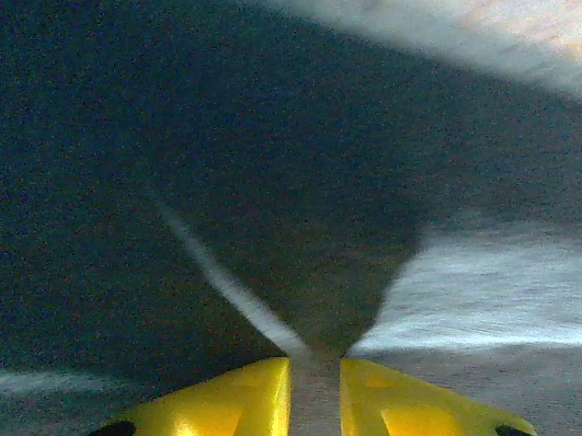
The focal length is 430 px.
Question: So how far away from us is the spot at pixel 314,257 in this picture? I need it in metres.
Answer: 0.081 metres

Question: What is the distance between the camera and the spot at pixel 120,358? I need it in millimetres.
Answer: 84 millimetres

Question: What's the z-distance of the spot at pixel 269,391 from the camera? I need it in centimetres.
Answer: 7.3 centimetres

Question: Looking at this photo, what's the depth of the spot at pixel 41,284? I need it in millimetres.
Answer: 75 millimetres

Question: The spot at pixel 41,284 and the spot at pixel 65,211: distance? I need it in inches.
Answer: 0.6 inches

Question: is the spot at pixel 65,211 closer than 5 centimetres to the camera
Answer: no

